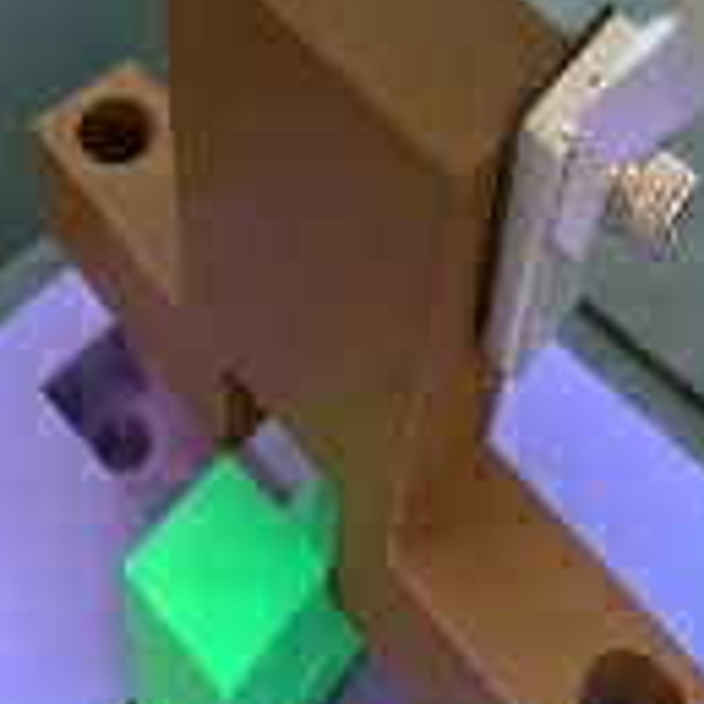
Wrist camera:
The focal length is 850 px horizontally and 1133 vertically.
> In terms of distance from the camera, does point 543,155 exceed point 428,679?
a: No
b: Yes
a: No
> ok so point 608,652 and point 281,690, which one is further away from the camera in this shot
a: point 608,652
b: point 281,690
b: point 281,690
> How far away from the viewer does point 362,401 sit?
a: 1.4 cm
b: 14.2 cm
c: 3.0 cm
d: 6.5 cm
b: 14.2 cm
> Does the gap between the lens and point 362,111 exceed 5 cm?
a: No
b: Yes
b: Yes
> Estimate the distance between the camera and point 646,663.
a: 29.1 cm
b: 15.6 cm
c: 4.5 cm
d: 8.4 cm
b: 15.6 cm
> Distance between point 428,679 and point 281,690 please
a: 1.9 cm
b: 4.1 cm
b: 4.1 cm
> Tell me the distance between point 362,111 and point 362,401.
a: 2.2 cm
b: 7.9 cm
c: 4.2 cm
d: 1.2 cm
c: 4.2 cm
